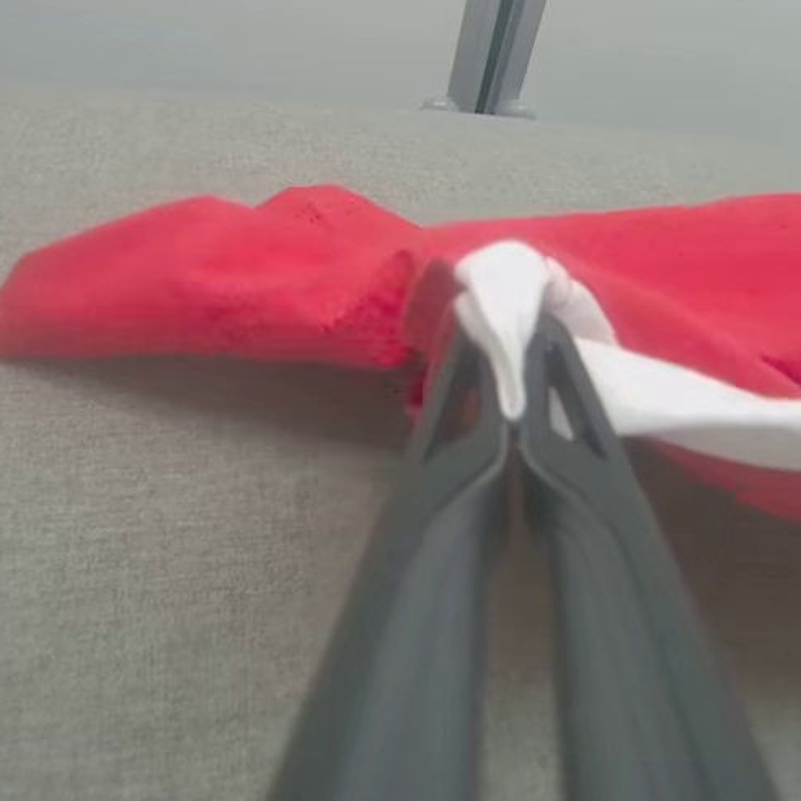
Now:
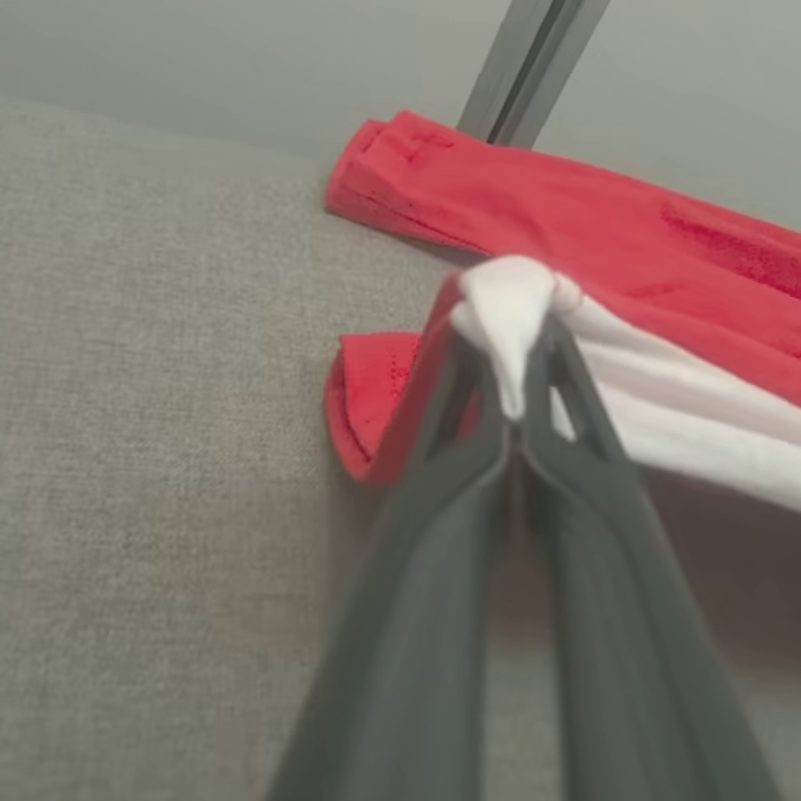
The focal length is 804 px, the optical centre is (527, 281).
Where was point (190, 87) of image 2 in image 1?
[218, 77]
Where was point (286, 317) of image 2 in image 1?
[294, 174]
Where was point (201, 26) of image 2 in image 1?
[218, 22]
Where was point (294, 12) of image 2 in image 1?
out of view
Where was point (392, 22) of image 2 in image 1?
out of view
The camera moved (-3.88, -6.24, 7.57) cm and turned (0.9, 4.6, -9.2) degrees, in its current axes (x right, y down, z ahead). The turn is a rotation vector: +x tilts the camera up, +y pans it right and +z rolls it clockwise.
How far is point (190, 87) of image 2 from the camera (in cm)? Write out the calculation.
In image 1: (218, 77)
Lens distortion: small
Corrected for the turn = (218, 77) rotated by (-0.9, -4.6, 9.2) degrees = (181, 30)
Parallax in y = 30 - 87 = -57 px
Pixels from centre = 30 - 281 = -251 px
Depth = (focal length * move down - pixels from centre * move ahead) / parallax = (804 * (-6.24) - (-251) * 7.57) / (-57) = (-5016.96 - (-1900.07)) / (-57) = -3116.89 / (-57) = 54.7 cm
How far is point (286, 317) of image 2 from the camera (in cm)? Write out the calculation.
In image 1: (294, 174)
Lens distortion: small
Corrected for the turn = (294, 174) rotated by (-0.9, -4.6, 9.2) degrees = (243, 142)
Parallax in y = 142 - 317 = -175 px
Pixels from centre = 142 - 281 = -139 px
Depth = (focal length * move down - pixels from centre * move ahead) / parallax = (804 * (-6.24) - (-139) * 7.57) / (-175) = (-5016.96 - (-1052.23)) / (-175) = -3964.73 / (-175) = 22.7 cm
